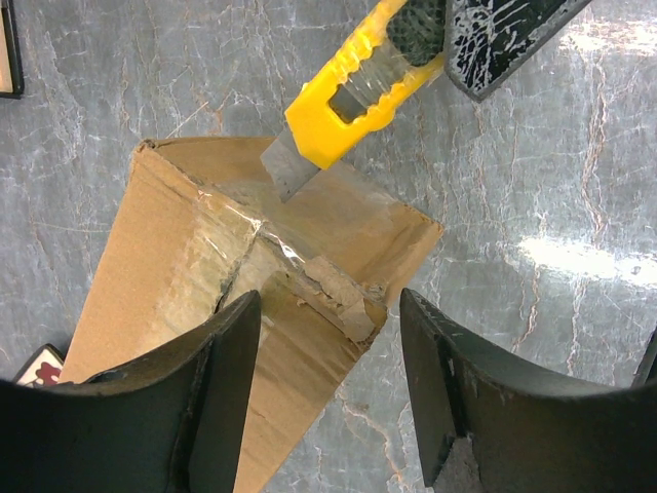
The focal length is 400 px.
Pixel <384, 438> is how far from the camera? -> The distance between the camera and pixel <384, 438> comes out to 0.308 meters.
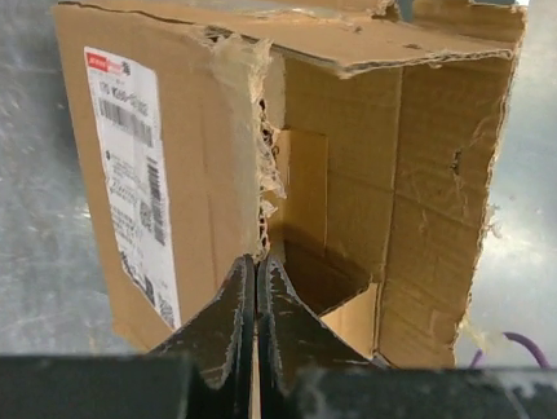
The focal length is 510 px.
Pixel <202, 51> is how far from the camera? -> The distance between the camera and pixel <202, 51> comes out to 0.147 meters.
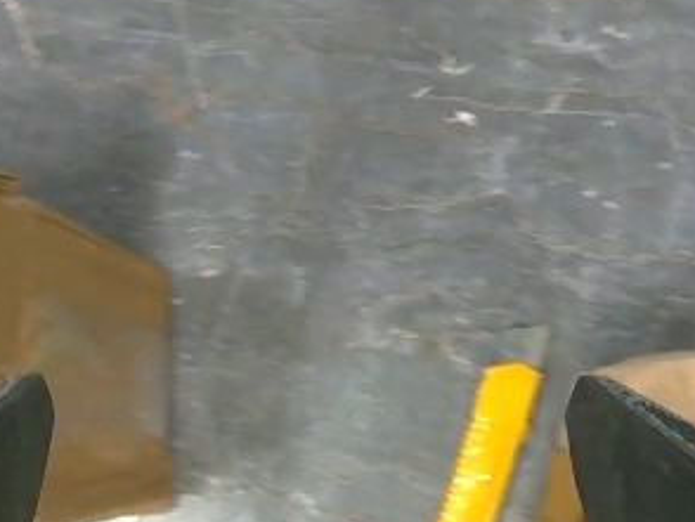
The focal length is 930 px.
Pixel <410, 284> is how far from the camera? -> The distance between the camera and pixel <410, 284> comes out to 0.416 meters.
